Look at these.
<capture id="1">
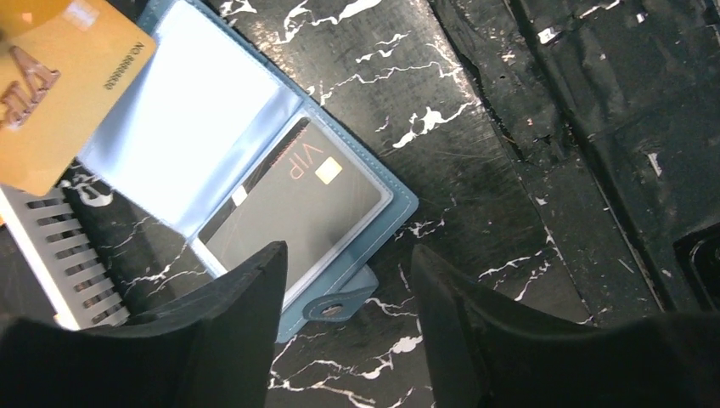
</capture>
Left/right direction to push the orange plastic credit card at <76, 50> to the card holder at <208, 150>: right.
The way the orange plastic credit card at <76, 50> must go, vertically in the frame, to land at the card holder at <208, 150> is down.
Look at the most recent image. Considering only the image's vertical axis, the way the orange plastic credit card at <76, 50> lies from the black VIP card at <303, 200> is up.
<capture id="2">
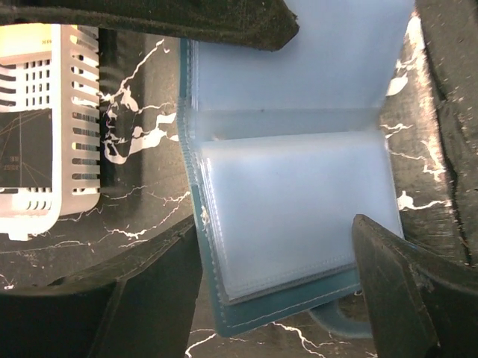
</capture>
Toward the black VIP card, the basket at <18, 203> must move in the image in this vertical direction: up.
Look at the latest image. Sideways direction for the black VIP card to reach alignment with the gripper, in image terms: right.
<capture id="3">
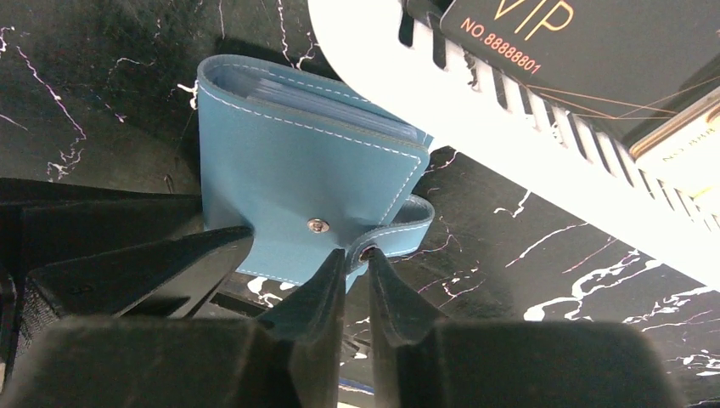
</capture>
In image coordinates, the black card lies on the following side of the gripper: right.
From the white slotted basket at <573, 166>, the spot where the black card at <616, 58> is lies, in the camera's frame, 1 centimetre right, 3 centimetres up and 0 centimetres forward.
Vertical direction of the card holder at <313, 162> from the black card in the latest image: down
